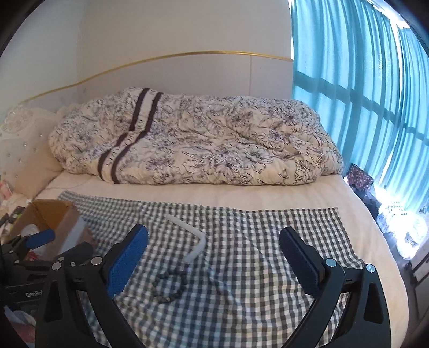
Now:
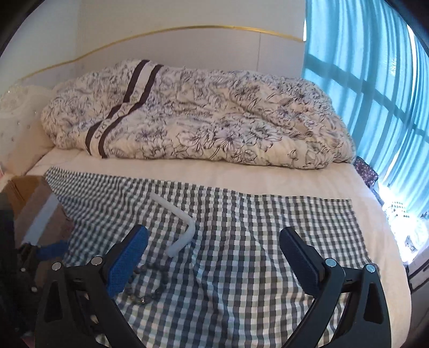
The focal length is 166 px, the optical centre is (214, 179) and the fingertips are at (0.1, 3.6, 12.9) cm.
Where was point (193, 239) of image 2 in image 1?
[205, 249]
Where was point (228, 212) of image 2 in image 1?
[231, 226]
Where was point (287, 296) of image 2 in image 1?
[283, 288]
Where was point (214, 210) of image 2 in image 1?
[220, 225]
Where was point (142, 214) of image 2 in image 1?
[160, 231]
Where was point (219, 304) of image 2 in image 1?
[229, 296]
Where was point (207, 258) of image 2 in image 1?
[217, 263]
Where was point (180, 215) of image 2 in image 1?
[192, 231]
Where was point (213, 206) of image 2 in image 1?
[219, 222]
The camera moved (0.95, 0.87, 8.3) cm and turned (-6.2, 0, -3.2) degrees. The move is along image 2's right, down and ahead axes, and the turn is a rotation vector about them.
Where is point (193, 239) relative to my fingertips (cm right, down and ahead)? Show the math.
Same point in image 1: (205, 249)
Lens distortion: too large to triangulate
Estimated depth ~ 29.5 cm
Right of the camera ~ -3.8 cm
Down from the camera ~ 11.1 cm
Offset = (right, down, depth) - fingertips = (-3.8, 11.1, 29.5) - (0.1, 3.6, 12.9) = (-3.9, 7.5, 16.6) cm
Would the fingertips close on that exact spot? no
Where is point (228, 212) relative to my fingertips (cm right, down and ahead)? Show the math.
Same point in image 1: (231, 226)
Lens distortion: small
With the camera's turn undone = (231, 226) rotated by (6.2, 0, 3.2) degrees = (228, 208)
Parallax in y = 208 - 212 = -4 px, too small to triangulate
Estimated depth ~ 33.0 cm
Right of the camera = (x - centre x) * depth / focal length = (228 - 214) * 33.0 / 166 = 2.8 cm
Down from the camera = (y - centre y) * depth / focal length = (212 - 179) * 33.0 / 166 = 6.6 cm
Offset = (right, down, depth) - fingertips = (2.8, 6.6, 33.0) - (0.1, 3.6, 12.9) = (2.7, 3.0, 20.1) cm
Would the fingertips close on that exact spot? no
